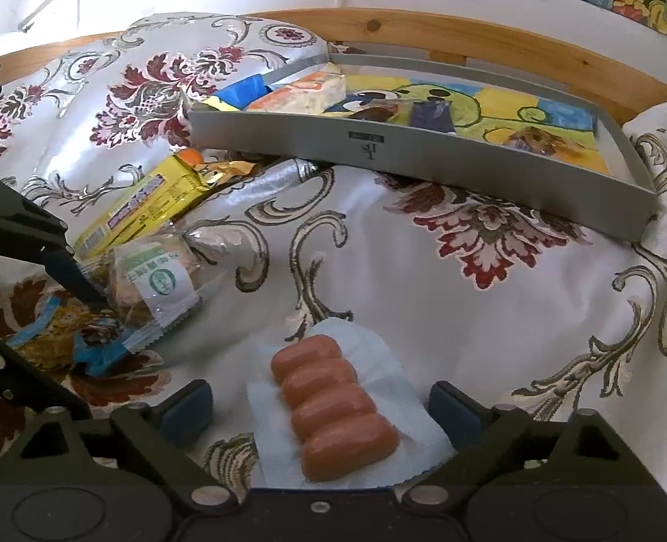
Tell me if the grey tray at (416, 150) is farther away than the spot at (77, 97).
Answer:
No
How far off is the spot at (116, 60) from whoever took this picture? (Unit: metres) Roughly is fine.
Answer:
0.35m
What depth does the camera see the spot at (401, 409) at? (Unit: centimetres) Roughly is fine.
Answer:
13cm
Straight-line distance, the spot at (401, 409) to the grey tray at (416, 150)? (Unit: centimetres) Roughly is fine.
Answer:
15cm
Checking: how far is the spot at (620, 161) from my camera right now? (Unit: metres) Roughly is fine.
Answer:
0.22m
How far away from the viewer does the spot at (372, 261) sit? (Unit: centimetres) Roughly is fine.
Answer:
20cm
